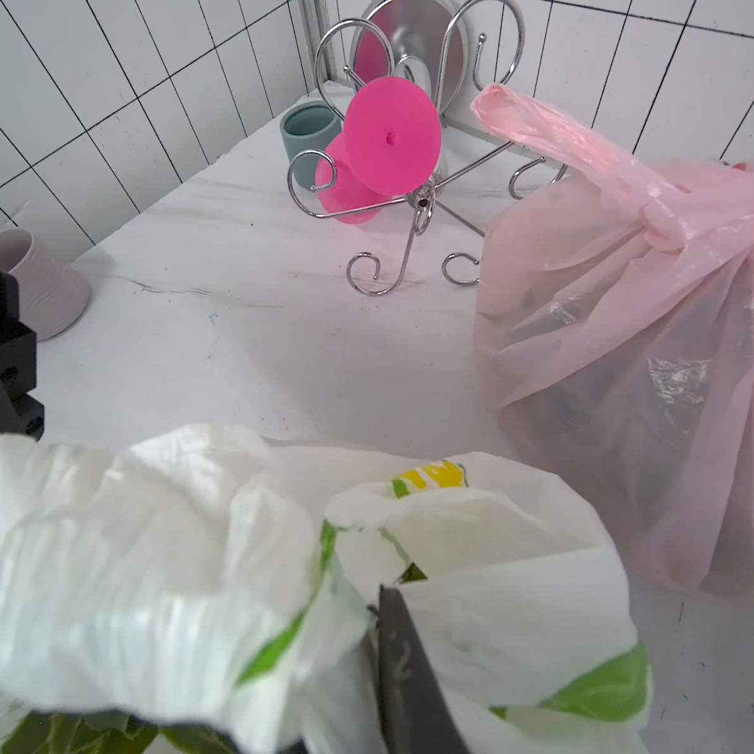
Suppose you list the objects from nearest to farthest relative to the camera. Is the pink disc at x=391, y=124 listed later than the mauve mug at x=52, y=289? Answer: no
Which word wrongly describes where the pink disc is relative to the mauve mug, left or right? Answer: left
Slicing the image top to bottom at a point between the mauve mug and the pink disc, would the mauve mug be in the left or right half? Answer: left
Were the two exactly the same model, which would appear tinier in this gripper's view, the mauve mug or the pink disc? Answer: the mauve mug
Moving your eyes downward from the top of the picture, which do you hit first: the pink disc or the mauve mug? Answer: the pink disc
